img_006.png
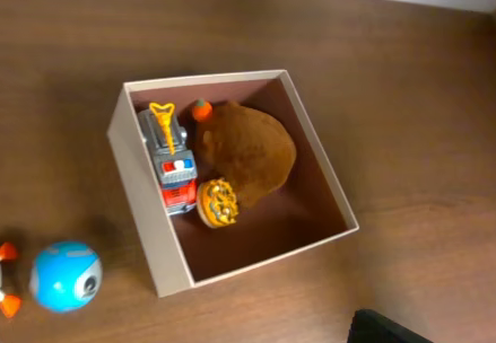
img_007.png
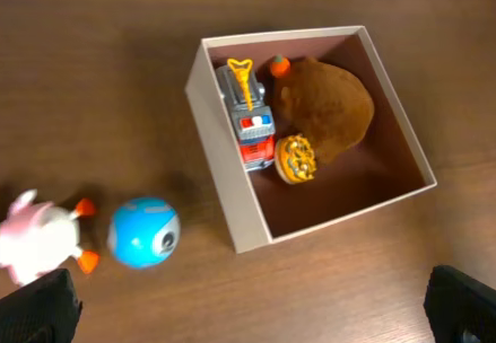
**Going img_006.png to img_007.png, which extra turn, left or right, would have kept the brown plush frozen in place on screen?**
Right.

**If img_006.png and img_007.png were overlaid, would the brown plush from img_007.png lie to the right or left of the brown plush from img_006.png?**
Right.

